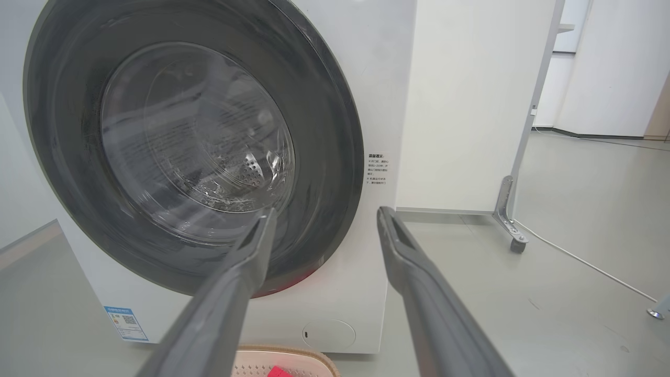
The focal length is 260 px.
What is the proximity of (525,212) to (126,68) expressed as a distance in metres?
1.481

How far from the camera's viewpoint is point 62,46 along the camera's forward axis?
0.300m

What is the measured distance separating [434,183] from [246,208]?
2.551ft

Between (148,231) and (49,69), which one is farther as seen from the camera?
(148,231)

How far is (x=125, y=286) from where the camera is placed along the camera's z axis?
19.19 inches

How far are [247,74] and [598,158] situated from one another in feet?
9.542

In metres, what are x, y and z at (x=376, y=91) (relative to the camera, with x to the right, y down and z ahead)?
(0.053, -0.154, 0.335)

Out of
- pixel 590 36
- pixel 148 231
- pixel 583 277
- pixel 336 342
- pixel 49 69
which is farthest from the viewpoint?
pixel 590 36

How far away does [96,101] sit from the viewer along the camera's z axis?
0.349 meters

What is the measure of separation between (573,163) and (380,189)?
2385 millimetres

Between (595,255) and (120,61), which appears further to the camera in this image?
(595,255)

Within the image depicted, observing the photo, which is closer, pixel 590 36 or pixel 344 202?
pixel 344 202

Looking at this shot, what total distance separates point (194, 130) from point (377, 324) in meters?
0.490

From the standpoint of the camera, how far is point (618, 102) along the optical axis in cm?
232.5

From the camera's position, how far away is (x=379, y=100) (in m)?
0.340

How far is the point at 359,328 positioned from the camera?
53.0cm

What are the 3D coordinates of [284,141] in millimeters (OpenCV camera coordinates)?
(-75, -100, 381)

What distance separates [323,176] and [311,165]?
0.93 inches

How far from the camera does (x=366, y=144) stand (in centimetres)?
36.5

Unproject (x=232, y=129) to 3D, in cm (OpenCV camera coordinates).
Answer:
(-15.9, -12.4, 40.0)

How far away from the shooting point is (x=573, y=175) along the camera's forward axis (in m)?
1.693

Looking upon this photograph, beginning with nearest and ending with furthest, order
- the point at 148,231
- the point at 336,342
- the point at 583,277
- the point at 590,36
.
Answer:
the point at 148,231, the point at 336,342, the point at 583,277, the point at 590,36

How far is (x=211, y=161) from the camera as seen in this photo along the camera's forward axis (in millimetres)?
430
